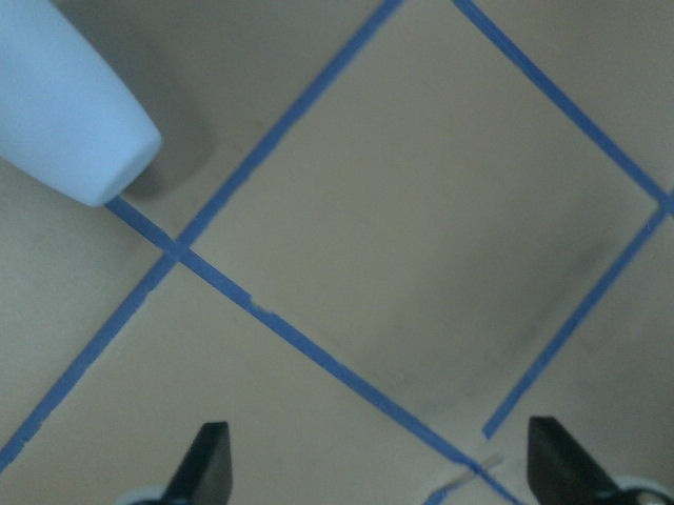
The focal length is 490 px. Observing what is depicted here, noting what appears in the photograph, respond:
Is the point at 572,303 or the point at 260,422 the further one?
the point at 572,303

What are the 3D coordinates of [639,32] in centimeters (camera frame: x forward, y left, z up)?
(33.3, -20.7, 15.3)

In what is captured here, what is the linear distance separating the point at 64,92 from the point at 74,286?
122mm

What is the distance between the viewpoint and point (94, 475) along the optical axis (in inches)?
12.12

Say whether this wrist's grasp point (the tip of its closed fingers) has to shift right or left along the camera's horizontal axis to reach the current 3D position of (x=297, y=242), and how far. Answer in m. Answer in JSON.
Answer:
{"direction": "left", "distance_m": 0.038}

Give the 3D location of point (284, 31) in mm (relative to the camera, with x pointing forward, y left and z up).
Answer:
(300, 33, 137)

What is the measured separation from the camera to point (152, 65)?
29.1cm

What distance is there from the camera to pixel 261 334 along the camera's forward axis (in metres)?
0.315

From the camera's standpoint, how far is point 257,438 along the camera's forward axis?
0.321m

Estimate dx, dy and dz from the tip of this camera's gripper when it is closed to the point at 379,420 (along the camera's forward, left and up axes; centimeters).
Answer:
(17.2, -1.6, -5.5)

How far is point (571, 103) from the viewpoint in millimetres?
331

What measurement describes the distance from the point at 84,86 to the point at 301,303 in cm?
17.0

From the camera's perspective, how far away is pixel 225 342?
1.024ft

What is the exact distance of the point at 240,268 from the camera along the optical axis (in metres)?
0.309

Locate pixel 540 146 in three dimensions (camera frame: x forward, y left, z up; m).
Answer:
(0.331, -0.137, 0.073)

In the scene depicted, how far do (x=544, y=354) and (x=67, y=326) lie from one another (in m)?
0.315

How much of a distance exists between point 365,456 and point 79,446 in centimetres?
18.4

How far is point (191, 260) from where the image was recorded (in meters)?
0.304

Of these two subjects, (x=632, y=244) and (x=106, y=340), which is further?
(x=632, y=244)

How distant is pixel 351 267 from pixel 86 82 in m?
0.180

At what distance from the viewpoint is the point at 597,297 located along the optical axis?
0.347 m

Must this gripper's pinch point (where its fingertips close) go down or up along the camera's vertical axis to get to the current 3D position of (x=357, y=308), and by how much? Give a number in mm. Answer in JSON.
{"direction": "up", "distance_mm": 22}

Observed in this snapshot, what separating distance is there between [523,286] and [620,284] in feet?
0.244

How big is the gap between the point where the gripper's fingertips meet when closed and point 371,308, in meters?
0.165

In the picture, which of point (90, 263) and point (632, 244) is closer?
point (90, 263)
